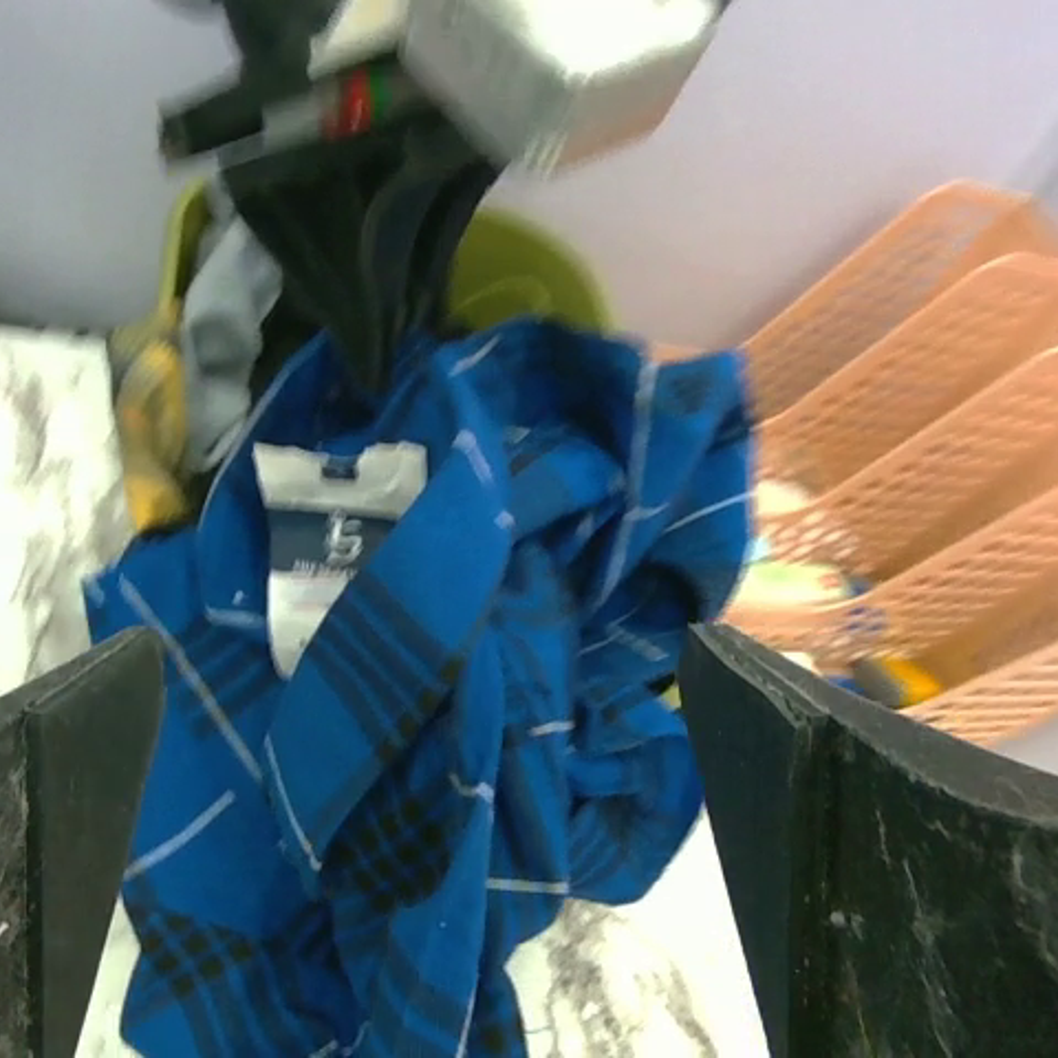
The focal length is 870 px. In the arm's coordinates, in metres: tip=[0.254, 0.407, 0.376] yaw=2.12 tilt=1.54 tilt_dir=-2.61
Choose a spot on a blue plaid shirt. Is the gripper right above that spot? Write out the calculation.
Blue plaid shirt: at (362, 825)
Going straight down, the gripper lands at: (265, 904)
Error right in the picture ≈ 0.017 m
Error up in the picture ≈ 0.007 m
Picture right, in the arm's axes = (cos(yaw), sin(yaw)) = (cos(2.12), sin(2.12)) = (-0.522, 0.853)
Picture up, in the arm's axes = (-sin(yaw), cos(yaw)) = (-0.853, -0.522)
Move = error right × picture right + error up × picture up = 0.017 × (-0.522, 0.853) + 0.007 × (-0.853, -0.522) = (-0.015, 0.011) m
New position = tip + move = (0.254, 0.407) + (-0.015, 0.011) = (0.239, 0.418) m
Distance to move = √((-0.015)² + 0.011²) = 0.019 m
Lined up (within 0.02 m)? 0.019 < 0.02, so yes
